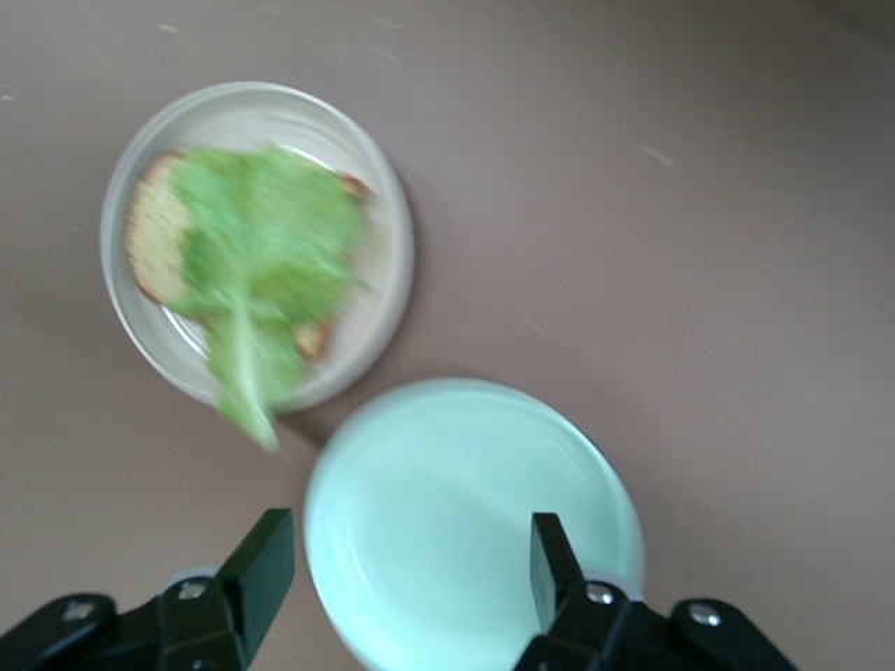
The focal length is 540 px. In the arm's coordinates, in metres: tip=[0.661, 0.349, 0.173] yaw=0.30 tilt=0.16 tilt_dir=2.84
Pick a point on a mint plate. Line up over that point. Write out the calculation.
Mint plate: at (469, 524)
Going straight down, the gripper lands at: (468, 427)
Gap right in the image: about 0.000 m
Gap up in the image: about -0.063 m
Image right, in the arm's axes = (cos(yaw), sin(yaw)) = (cos(0.30), sin(0.30)) = (0.955, 0.296)
Image up, in the arm's axes = (-sin(yaw), cos(yaw)) = (-0.296, 0.955)
Move = gap right * image right + gap up * image up = 0.000 * (0.955, 0.296) + (-0.063) * (-0.296, 0.955) = (0.019, -0.060) m
Target = tip + move = (0.661, 0.349) + (0.019, -0.060) = (0.680, 0.289) m
Length of the move = sqrt(0.019^2 + (-0.060)^2) = 0.063 m
Lined up before moving (within 0.02 m)? 0.063 >= 0.02, so no
